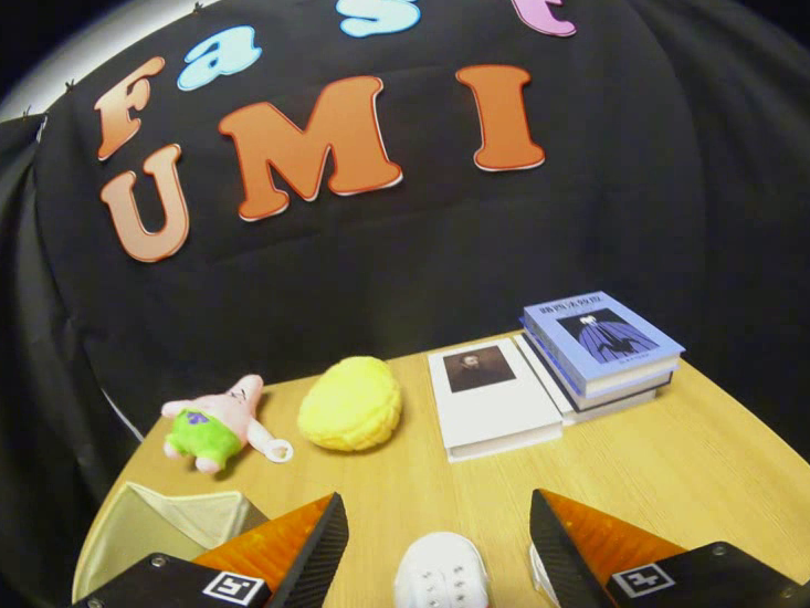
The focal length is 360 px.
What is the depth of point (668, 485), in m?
0.32
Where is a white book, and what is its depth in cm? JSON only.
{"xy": [490, 398], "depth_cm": 50.1}
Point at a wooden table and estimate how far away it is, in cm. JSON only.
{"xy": [692, 467], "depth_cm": 32.5}
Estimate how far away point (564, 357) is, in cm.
46.5
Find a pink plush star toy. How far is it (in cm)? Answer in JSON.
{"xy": [217, 422], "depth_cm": 48.4}
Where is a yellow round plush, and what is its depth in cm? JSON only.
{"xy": [351, 404], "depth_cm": 46.8}
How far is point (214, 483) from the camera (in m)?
0.47
